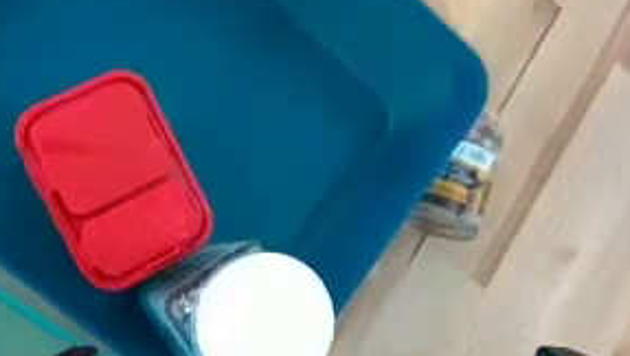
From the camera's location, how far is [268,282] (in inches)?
8.64

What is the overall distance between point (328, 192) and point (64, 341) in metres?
0.141

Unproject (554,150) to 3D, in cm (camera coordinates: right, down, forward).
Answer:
(12.9, -1.4, 40.2)

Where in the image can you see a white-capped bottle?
(251, 319)

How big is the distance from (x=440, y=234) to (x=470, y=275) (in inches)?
1.43

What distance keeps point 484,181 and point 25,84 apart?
20.9cm

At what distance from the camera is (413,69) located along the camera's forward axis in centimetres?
33.9

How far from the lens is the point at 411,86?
34.6cm

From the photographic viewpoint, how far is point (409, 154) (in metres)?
0.330

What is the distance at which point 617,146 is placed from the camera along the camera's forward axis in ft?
1.371

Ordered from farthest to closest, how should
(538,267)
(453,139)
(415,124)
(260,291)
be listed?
(538,267) → (415,124) → (453,139) → (260,291)

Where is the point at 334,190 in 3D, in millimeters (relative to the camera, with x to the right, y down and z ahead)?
(9, 7, 350)

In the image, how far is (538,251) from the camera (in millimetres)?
391

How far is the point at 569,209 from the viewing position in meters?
0.401

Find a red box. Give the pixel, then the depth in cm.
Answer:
(113, 179), 23.0 cm

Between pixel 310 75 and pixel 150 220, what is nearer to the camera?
pixel 150 220

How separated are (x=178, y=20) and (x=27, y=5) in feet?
0.218

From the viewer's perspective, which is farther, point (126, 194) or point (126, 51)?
point (126, 51)

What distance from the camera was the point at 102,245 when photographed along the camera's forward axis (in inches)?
8.87
